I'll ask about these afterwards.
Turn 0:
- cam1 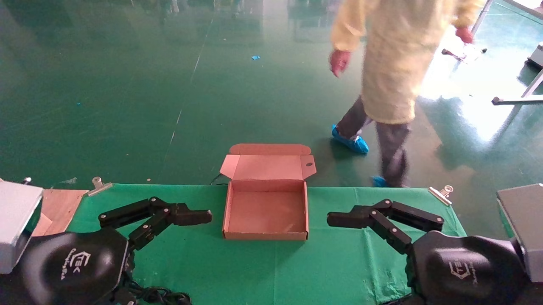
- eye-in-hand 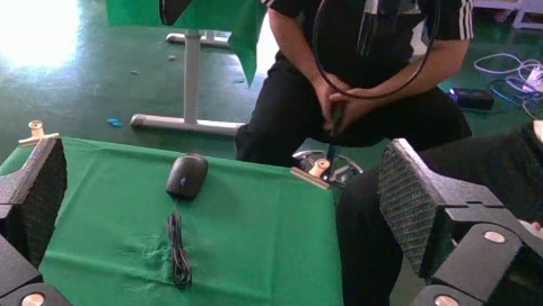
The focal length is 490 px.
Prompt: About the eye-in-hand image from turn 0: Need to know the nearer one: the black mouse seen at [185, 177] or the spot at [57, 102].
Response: Closer: the black mouse seen at [185, 177]

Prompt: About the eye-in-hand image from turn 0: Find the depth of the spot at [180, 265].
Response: About 70.5 cm from the camera.

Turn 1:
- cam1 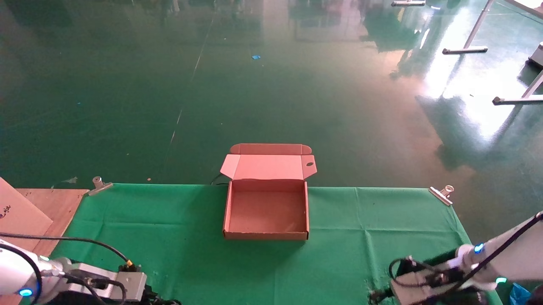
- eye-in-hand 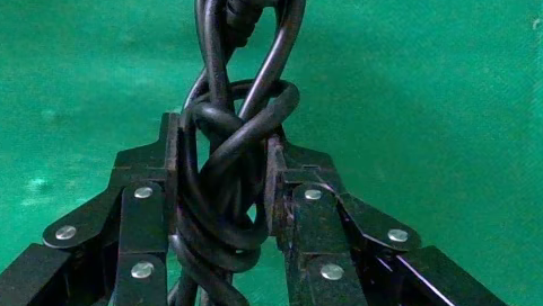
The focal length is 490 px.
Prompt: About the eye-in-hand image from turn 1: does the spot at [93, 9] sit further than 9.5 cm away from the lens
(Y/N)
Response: Y.

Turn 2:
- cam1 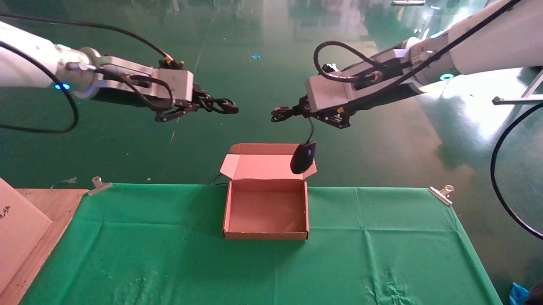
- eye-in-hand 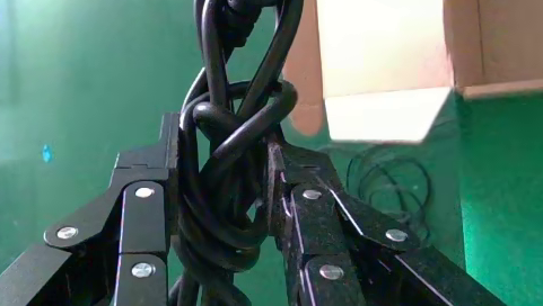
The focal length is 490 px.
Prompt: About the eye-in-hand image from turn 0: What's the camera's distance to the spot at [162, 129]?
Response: About 233.7 cm.

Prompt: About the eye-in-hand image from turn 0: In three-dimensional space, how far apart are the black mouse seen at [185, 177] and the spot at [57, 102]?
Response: Close to 188.1 cm.

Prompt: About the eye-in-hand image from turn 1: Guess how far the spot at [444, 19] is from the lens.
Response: Somewhere near 21.1 cm.

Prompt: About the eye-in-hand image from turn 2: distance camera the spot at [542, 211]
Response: Looks like 44.9 cm.

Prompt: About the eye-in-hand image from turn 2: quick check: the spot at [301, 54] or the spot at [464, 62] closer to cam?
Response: The spot at [464, 62] sits closer.

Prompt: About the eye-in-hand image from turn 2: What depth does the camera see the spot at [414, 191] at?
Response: Approximately 51.1 cm.

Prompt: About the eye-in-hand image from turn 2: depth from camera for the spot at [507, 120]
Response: The camera is 45.7 cm from the spot at [507, 120].

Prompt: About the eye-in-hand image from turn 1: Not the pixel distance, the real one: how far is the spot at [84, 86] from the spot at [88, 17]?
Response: Roughly 2.9 cm in a straight line.

